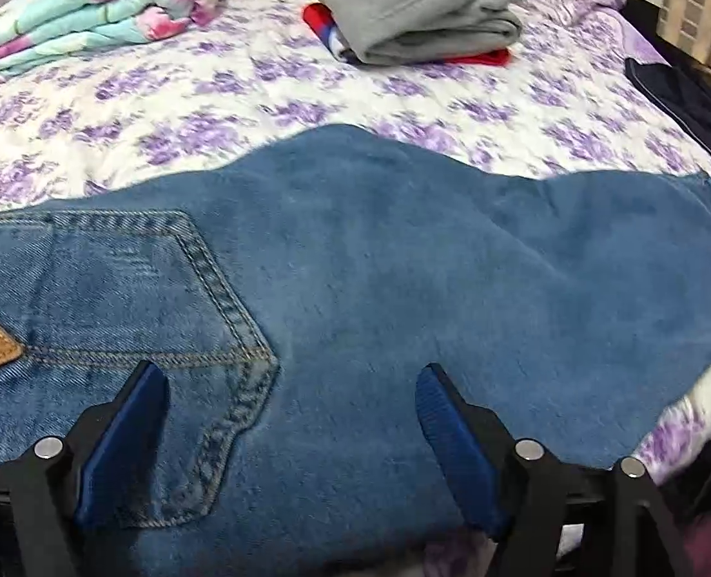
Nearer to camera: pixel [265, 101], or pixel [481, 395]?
Pixel [481, 395]
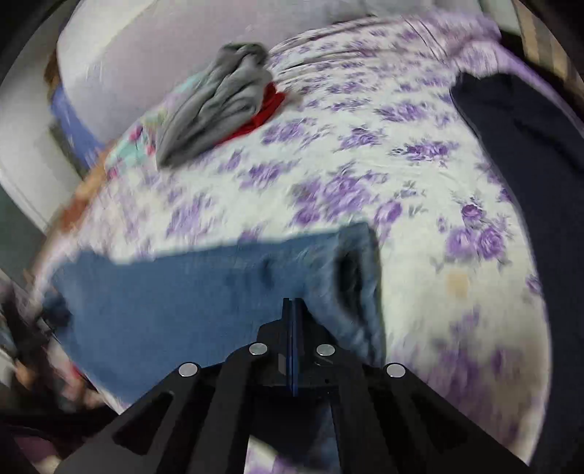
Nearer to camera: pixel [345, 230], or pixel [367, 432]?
Pixel [367, 432]
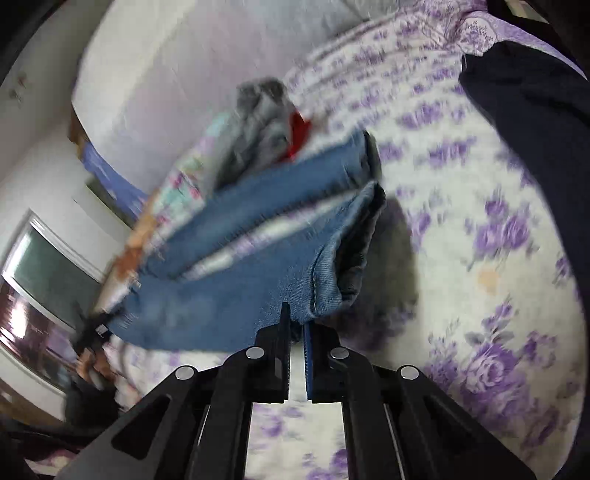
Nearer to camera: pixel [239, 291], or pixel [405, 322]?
Pixel [405, 322]
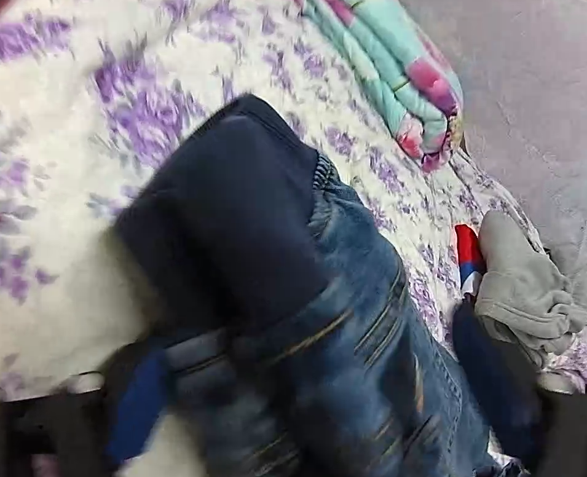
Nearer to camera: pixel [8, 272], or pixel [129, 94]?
Pixel [8, 272]
